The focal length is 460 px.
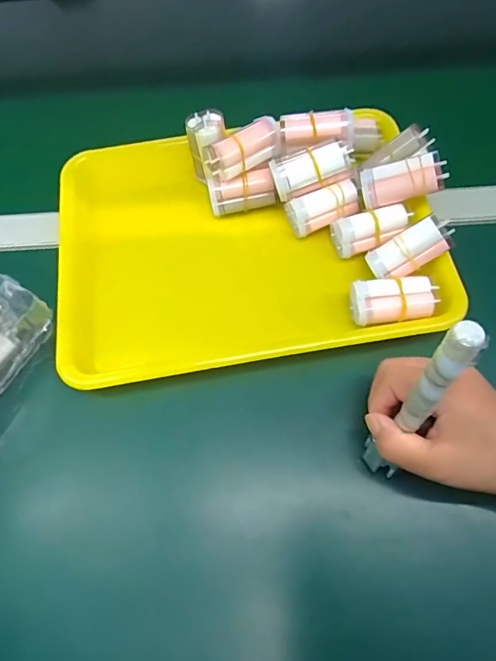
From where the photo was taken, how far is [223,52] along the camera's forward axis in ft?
4.722

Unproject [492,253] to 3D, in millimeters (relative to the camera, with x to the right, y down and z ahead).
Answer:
(340, -107, 645)

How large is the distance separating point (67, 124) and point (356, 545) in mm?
1654

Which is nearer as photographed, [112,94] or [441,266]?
[441,266]

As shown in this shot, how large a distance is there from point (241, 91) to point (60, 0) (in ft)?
2.129

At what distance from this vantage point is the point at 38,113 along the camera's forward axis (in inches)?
61.66

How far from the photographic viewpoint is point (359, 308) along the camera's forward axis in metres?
0.374

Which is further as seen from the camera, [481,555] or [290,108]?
[290,108]

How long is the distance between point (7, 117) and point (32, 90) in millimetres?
121

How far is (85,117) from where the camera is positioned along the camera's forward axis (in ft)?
5.271

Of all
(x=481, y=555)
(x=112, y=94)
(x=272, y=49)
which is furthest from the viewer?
(x=112, y=94)

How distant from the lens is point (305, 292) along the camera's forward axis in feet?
1.466

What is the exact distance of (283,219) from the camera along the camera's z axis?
45.0 cm

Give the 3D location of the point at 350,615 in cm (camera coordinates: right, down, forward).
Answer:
(9.5, 26.4, 43.0)

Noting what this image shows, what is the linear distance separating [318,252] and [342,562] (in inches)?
11.70

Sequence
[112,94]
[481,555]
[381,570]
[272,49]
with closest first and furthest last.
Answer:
[481,555] → [381,570] → [272,49] → [112,94]

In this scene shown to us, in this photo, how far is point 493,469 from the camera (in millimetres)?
291

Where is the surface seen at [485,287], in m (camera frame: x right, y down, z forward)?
(0.355, -0.065, 0.692)

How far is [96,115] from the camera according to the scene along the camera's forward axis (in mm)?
1613

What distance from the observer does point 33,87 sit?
1.537 m

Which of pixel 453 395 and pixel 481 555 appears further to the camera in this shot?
pixel 481 555

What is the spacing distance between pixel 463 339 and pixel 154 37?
1.673 metres

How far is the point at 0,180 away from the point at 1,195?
5.3 centimetres
